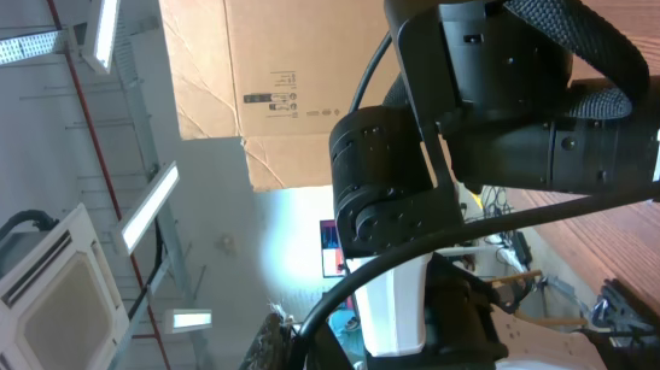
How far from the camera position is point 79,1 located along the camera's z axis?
2.892 m

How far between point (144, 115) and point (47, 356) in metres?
2.394

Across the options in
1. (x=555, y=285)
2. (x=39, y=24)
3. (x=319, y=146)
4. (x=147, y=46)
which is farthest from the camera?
(x=147, y=46)

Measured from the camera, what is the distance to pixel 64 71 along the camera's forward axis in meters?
3.060

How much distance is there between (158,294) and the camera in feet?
13.254

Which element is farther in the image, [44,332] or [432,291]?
[44,332]

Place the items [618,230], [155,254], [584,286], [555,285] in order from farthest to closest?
[155,254] > [555,285] > [584,286] > [618,230]

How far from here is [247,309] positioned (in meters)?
4.738

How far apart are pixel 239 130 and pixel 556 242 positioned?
0.768 m

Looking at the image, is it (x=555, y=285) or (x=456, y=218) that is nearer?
(x=456, y=218)

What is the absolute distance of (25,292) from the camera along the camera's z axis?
67.74 inches

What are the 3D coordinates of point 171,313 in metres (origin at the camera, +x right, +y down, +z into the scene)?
(-1.470, 1.199, 3.520)

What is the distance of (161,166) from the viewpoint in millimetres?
3893

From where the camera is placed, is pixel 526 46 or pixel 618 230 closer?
pixel 526 46

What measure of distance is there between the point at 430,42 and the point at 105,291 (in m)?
2.770

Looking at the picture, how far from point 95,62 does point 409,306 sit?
285.2cm

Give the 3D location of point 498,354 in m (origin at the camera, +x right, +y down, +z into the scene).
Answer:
(0.165, 0.167, 0.390)

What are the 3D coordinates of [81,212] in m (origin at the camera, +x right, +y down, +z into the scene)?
(-1.491, 0.166, 2.243)

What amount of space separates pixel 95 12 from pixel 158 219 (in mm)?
2061

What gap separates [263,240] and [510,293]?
2.661 metres

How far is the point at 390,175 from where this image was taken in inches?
8.62

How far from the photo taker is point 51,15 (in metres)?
2.922

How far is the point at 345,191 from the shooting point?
22.4 cm
